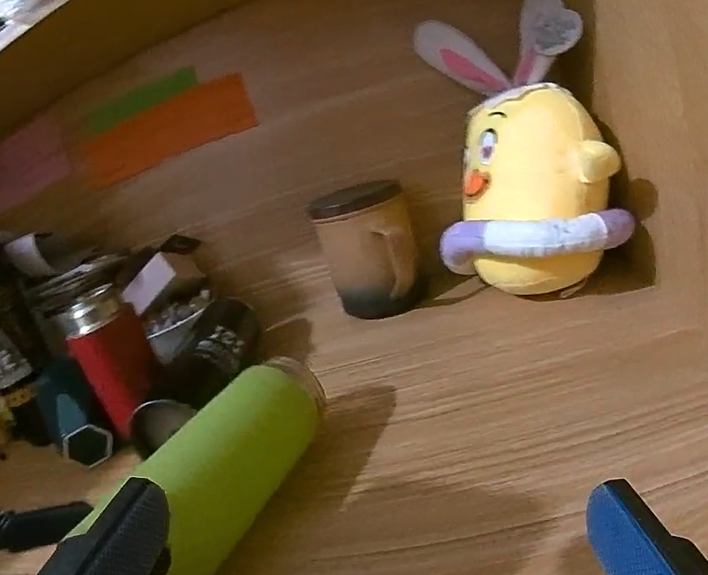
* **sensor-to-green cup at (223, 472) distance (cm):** 22.8
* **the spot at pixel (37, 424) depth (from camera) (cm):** 42.6
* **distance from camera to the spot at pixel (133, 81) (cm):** 49.7
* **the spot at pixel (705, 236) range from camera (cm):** 26.3
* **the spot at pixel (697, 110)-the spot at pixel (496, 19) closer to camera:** spot at pixel (697, 110)
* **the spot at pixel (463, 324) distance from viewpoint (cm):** 41.0
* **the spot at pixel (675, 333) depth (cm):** 29.4
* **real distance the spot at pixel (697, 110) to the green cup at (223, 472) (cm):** 33.3
